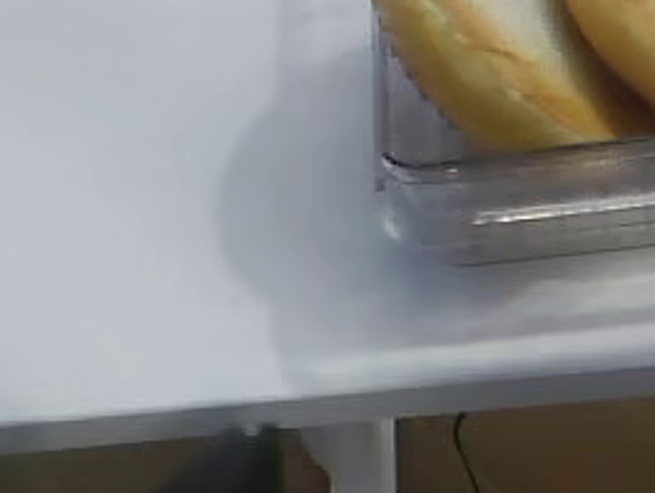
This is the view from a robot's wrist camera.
I want to know how far the spot at pixel (73, 275) is from the camera.
(A) 350.2 cm (B) 72.7 cm (C) 33.1 cm (D) 159.6 cm
-> (C) 33.1 cm
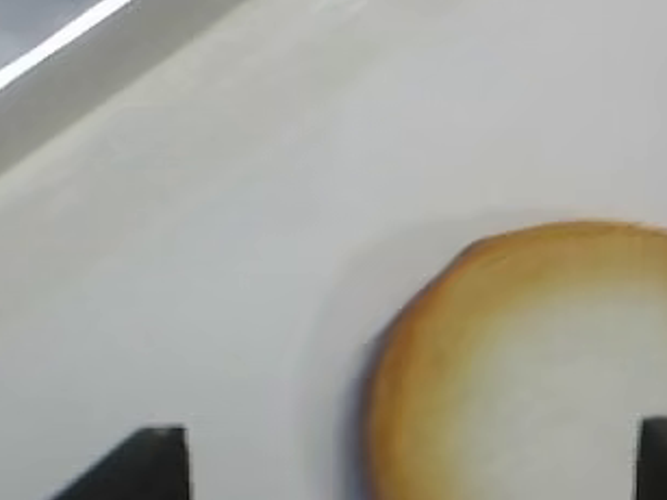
I want to know how far the spot at pixel (348, 370) is from the camera.
(A) 12.4 cm (B) 21.6 cm
-> (B) 21.6 cm
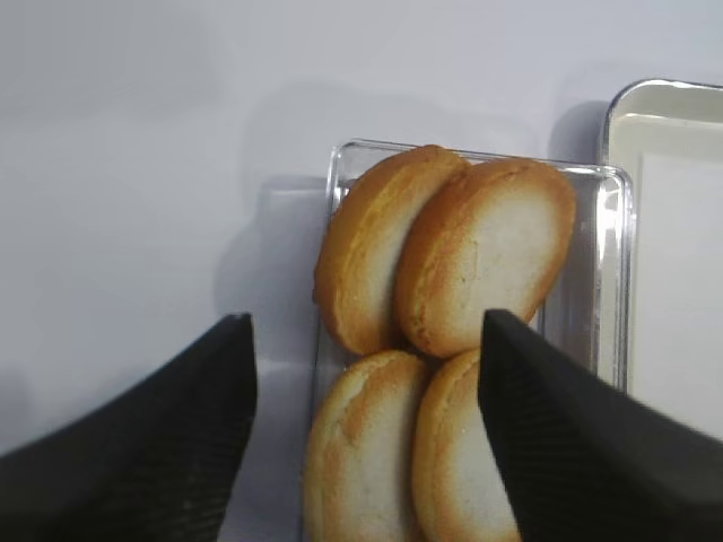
I want to know how far the spot at pixel (385, 89) is from the camera.
(A) 30.1 cm (B) 21.2 cm
-> (A) 30.1 cm
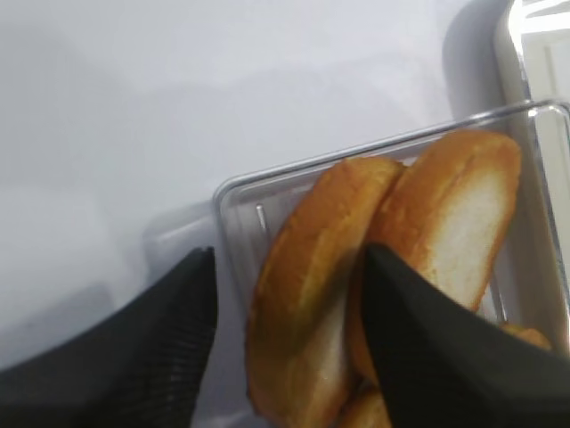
I want to know how far the spot at pixel (522, 64) is from the camera.
(A) 19.4 cm (B) 58.6 cm (C) 11.2 cm (D) 33.7 cm
-> (A) 19.4 cm
